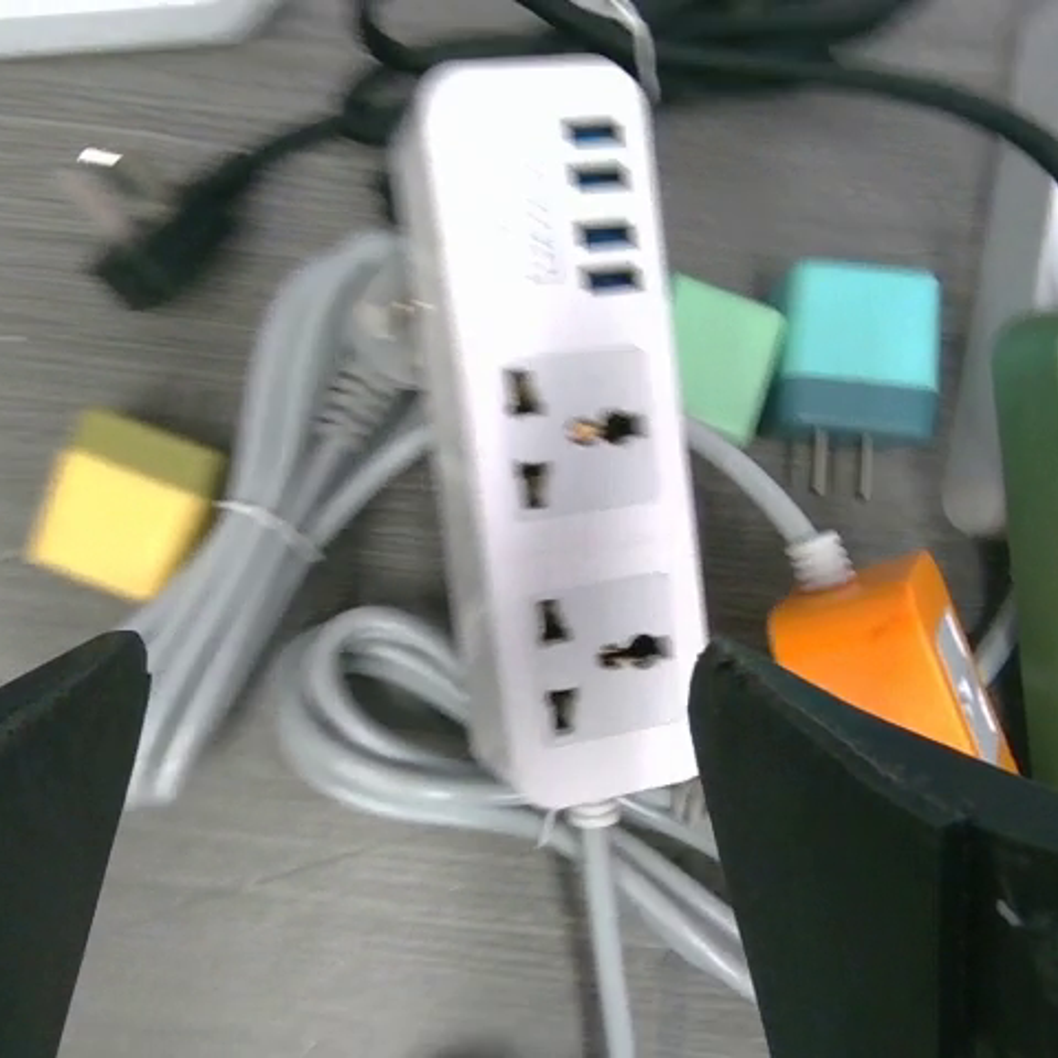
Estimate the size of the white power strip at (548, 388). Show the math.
Actual size ≈ 15.4 cm
Edge pixels: (511, 59), (596, 802)
Size in pixels = √((596 - 511)² + (802 - 59)²) = 748 px
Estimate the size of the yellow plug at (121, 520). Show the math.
Actual size ≈ 4.5 cm
Edge pixels: (98, 588), (155, 428)
Size in pixels = √((155 - 98)² + (588 - 428)²) = 170 px
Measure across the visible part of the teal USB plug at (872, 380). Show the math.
Actual size ≈ 4.1 cm
Edge pixels: (780, 371), (938, 388)
Size in pixels = √((938 - 780)² + (388 - 371)²) = 159 px
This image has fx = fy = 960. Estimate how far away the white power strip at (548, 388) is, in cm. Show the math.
Depth = focal length × actual size / size in pixels = 960 × 15.4 / 748 = 19.8 cm
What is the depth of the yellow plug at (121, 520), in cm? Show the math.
Depth = focal length × actual size / size in pixels = 960 × 4.5 / 170 = 25.4 cm
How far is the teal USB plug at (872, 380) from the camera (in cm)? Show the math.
Depth = focal length × actual size / size in pixels = 960 × 4.1 / 159 = 24.8 cm
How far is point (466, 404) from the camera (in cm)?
19.6
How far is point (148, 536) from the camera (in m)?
0.250
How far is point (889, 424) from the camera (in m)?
0.249
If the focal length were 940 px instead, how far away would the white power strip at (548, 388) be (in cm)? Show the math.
Depth = focal length × actual size / size in pixels = 940 × 15.4 / 748 = 19.4 cm
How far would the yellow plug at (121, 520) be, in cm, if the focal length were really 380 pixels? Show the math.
Depth = focal length × actual size / size in pixels = 380 × 4.5 / 170 = 10.1 cm
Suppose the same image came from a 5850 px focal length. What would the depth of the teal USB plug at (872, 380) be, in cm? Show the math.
Depth = focal length × actual size / size in pixels = 5850 × 4.1 / 159 = 150.8 cm
